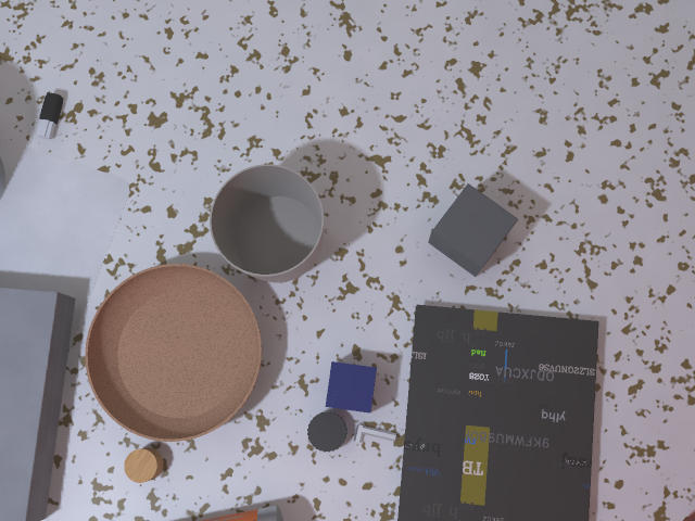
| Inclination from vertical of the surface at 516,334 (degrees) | 90 |
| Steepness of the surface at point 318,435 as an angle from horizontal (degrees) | 0 |
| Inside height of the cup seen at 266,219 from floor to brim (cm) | 7.8 |
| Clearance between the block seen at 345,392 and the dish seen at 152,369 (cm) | 5.7 |
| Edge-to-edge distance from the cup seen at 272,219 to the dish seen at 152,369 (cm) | 1.4 |
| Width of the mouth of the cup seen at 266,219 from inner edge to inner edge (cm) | 8.6 |
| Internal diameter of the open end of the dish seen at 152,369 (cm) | 14.0 |
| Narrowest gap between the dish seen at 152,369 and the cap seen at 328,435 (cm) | 5.5 |
